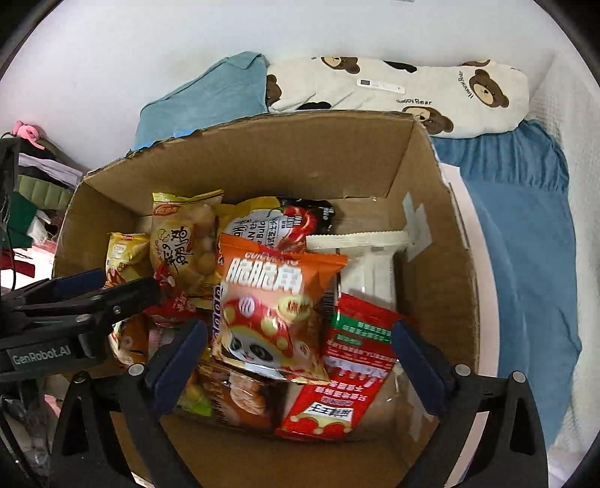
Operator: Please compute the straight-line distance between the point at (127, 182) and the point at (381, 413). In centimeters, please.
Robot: Roughly 34.8cm in a straight line.
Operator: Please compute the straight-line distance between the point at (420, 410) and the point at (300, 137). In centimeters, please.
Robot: Roughly 22.8cm in a straight line.
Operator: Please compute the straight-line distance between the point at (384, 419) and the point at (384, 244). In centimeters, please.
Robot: Roughly 16.4cm in a straight line.
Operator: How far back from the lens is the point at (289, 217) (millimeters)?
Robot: Roughly 206mm from the viewpoint.
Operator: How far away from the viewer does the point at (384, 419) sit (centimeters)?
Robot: Looks like 17.1cm.
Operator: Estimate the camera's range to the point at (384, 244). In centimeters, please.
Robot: About 17.7cm.
